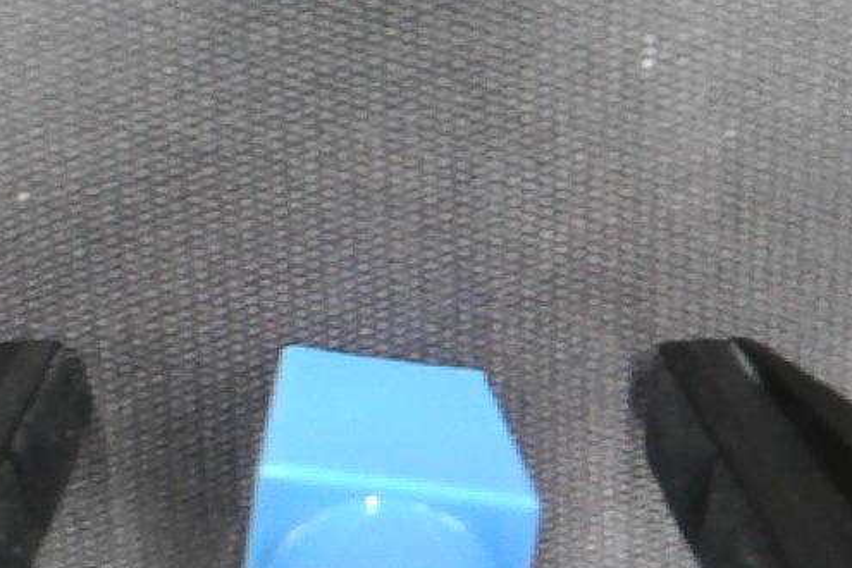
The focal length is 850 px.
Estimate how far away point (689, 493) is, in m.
0.097
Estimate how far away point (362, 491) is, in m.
0.089
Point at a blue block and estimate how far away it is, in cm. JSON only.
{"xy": [384, 434], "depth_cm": 10.3}
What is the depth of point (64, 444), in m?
0.105
